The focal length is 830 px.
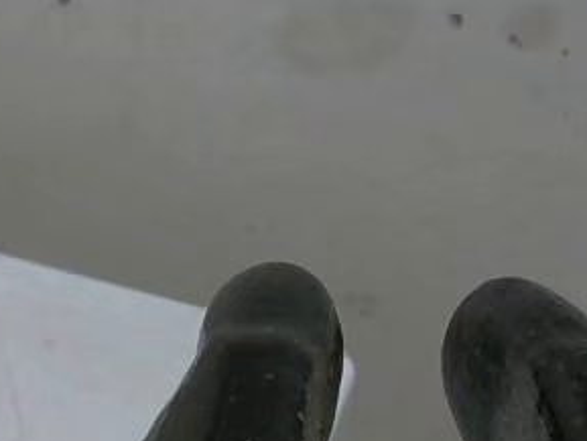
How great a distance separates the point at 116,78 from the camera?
0.519 meters

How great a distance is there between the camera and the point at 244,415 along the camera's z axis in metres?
0.068

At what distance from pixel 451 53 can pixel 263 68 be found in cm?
11.1

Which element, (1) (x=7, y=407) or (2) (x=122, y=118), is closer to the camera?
(1) (x=7, y=407)

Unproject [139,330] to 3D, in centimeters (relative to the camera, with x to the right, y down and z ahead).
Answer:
(-7.3, 5.3, 39.7)

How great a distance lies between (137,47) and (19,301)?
0.591 feet

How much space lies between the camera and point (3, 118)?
0.554 m

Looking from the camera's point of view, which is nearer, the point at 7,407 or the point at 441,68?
the point at 7,407

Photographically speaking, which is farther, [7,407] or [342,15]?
[342,15]

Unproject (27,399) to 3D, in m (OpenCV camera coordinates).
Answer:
(-0.108, 0.073, 0.340)

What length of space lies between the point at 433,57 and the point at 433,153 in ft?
0.180

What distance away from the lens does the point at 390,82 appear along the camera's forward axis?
1.541 ft

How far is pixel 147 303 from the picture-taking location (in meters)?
0.420

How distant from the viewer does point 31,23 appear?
1.719 ft

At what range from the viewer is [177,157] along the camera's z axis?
1.721 ft

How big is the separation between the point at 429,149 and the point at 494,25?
0.078 m

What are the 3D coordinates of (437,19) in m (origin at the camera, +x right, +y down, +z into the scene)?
(0.080, -0.110, 0.451)

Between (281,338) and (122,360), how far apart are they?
0.308 metres

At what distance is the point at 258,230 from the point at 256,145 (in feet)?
0.182

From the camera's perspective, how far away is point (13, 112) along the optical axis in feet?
1.804

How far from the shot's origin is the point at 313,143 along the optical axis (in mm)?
495
